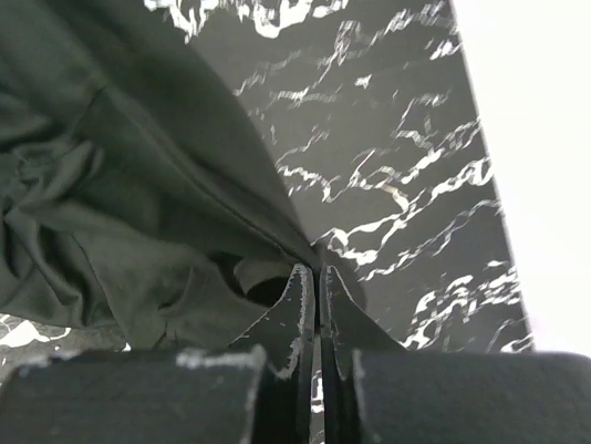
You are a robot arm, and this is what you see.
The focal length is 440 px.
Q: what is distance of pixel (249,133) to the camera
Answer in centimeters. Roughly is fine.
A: 34 centimeters
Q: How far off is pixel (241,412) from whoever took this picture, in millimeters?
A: 34 millimeters
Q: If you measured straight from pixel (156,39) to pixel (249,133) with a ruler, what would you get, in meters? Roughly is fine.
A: 0.09 meters
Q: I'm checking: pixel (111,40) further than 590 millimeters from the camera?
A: No
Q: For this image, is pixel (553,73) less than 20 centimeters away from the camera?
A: No
